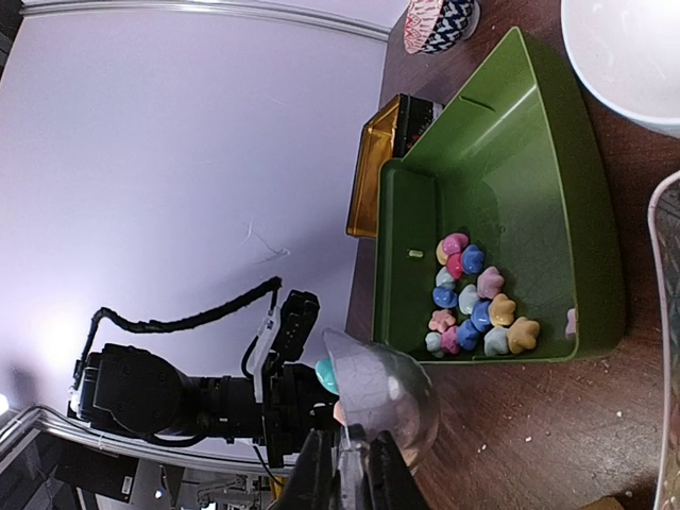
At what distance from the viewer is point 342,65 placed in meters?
0.703

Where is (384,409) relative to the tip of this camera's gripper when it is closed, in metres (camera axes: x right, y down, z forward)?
(0.011, -0.005, 0.014)

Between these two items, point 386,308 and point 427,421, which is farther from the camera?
point 386,308

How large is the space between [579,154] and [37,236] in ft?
3.004

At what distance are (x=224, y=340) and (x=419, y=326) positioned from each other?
20.10 inches

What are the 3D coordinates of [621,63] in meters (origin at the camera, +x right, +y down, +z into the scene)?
(0.112, -0.077, 0.102)

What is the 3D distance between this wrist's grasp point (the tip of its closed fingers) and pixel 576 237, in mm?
124

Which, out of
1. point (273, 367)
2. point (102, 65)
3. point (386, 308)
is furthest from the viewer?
point (102, 65)

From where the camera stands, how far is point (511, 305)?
223 millimetres

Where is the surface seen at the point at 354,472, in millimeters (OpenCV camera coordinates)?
(2, 49, 70)

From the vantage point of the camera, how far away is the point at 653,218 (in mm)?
91

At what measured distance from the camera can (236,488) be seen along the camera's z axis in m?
1.187

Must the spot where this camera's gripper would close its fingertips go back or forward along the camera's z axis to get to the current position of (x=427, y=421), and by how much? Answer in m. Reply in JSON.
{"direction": "forward", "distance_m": 0.019}

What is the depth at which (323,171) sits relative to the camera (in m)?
0.713

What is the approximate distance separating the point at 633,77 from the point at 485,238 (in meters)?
0.185

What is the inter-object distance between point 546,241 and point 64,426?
1010 millimetres

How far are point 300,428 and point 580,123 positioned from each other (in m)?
0.303

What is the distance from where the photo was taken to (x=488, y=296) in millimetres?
245

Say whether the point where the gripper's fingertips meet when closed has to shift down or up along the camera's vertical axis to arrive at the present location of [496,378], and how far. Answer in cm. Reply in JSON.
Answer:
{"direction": "down", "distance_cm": 3.7}

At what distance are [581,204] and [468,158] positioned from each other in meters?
0.177

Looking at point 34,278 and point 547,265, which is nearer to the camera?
point 547,265

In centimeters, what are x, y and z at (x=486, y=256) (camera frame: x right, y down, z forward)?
(11.1, 0.3, 26.9)

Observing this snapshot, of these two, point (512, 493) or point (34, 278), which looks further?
point (34, 278)

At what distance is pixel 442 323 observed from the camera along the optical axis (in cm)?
29.3

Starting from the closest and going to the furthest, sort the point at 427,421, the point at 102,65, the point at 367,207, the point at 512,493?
the point at 427,421, the point at 512,493, the point at 367,207, the point at 102,65

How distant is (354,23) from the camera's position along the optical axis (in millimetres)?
680

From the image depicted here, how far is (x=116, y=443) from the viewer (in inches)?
25.44
